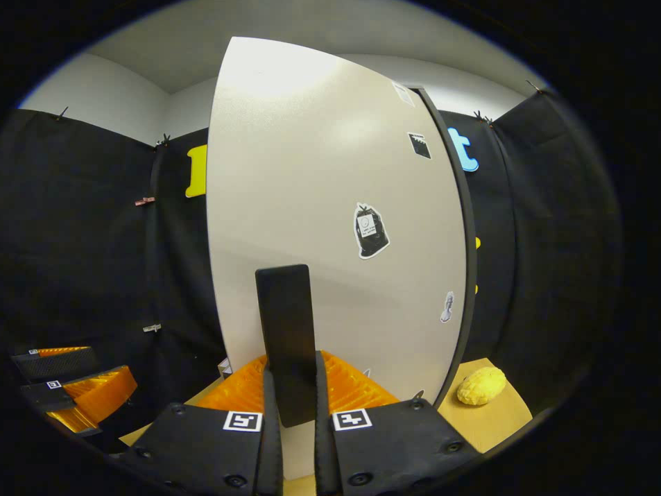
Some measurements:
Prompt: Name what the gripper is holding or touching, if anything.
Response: A black rectangular bar, possibly a handle

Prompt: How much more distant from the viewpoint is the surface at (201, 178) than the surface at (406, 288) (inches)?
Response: The surface at (201, 178) is 24 inches farther back.

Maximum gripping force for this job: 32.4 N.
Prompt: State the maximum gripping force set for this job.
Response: 32.4 N

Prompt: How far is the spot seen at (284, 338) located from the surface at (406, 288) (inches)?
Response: Somewhere around 6 inches.

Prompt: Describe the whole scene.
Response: A wrist-mounted fisheye view shows a gripper with orange fingers in front of a large pale panel with several stickers on it. Black curtains hang around the space, with a yellow shape and a blue letter-like shape on them. A lumpy yellow object rests on a light wooden surface at the right.

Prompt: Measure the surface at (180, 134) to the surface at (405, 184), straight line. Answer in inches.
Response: Roughly 47 inches.

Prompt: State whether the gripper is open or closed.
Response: The gripper is closed around a black bar.

